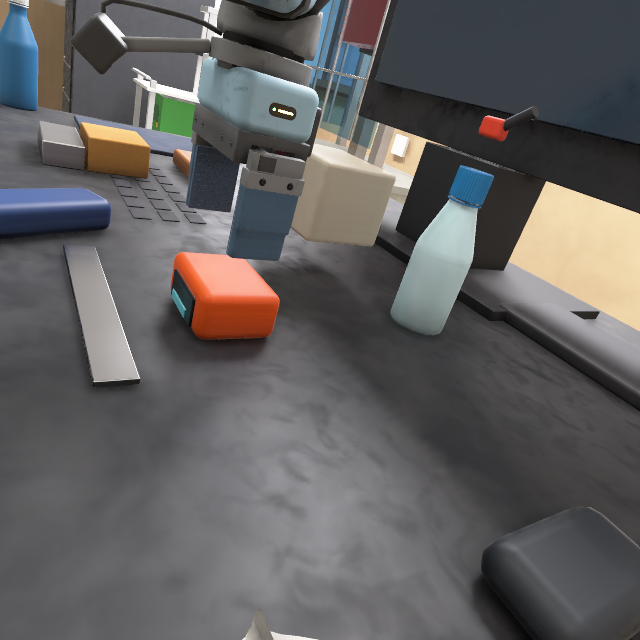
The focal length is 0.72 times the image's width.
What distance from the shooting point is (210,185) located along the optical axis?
1.305 ft

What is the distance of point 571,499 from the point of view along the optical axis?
323mm

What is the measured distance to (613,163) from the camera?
1.944 ft

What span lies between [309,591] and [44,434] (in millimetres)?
159

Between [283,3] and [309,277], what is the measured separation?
1.152 feet

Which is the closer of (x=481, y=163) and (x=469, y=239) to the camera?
(x=469, y=239)

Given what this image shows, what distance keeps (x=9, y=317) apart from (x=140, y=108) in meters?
4.936

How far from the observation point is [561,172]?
64.8cm

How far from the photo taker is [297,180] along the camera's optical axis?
31.1cm

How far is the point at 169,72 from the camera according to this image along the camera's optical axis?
4524mm

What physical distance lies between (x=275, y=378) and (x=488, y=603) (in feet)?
0.637

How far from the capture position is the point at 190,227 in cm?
60.3

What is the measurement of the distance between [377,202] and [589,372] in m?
0.302

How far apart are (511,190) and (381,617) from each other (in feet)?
2.106

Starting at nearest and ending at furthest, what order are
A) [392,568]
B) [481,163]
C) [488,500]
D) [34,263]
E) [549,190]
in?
[392,568] < [488,500] < [34,263] < [481,163] < [549,190]

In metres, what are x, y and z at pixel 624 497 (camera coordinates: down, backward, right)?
(0.129, -0.342, 0.221)

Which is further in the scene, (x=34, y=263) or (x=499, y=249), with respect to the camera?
(x=499, y=249)

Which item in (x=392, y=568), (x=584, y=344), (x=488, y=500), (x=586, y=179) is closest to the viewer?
(x=392, y=568)

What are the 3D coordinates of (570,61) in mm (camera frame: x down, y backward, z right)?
(-332, -604, 321)

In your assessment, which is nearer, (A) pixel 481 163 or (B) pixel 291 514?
(B) pixel 291 514

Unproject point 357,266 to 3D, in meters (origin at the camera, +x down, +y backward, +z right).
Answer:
(-0.074, -0.648, 0.052)

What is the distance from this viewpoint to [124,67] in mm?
4330

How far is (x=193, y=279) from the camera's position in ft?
1.233
